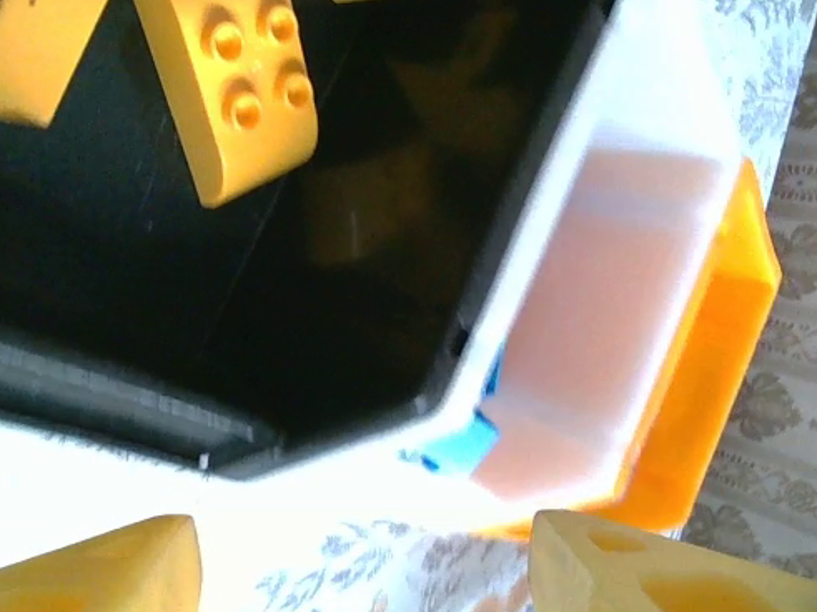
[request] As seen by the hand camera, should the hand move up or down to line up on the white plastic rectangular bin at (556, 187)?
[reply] up
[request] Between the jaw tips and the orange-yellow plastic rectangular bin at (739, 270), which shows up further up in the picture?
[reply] the orange-yellow plastic rectangular bin at (739, 270)
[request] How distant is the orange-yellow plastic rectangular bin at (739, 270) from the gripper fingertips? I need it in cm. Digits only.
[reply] 30.2
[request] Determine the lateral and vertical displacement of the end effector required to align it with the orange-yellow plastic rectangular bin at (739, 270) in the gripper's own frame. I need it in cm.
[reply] 19.0 right, then 5.3 down
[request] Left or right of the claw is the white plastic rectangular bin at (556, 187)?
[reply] right
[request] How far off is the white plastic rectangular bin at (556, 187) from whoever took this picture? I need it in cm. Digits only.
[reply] 15.7
